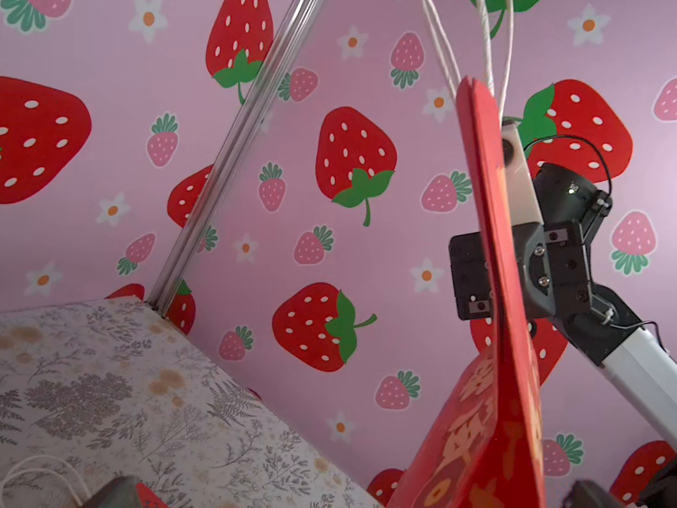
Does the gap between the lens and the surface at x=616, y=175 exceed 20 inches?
yes
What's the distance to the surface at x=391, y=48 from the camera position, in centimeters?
77.7 centimeters
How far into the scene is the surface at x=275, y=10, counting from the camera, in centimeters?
81.1 centimeters
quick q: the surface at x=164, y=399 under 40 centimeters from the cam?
no
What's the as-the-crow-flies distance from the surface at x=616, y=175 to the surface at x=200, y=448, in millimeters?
744 millimeters
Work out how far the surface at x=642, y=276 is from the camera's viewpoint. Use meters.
0.635 meters
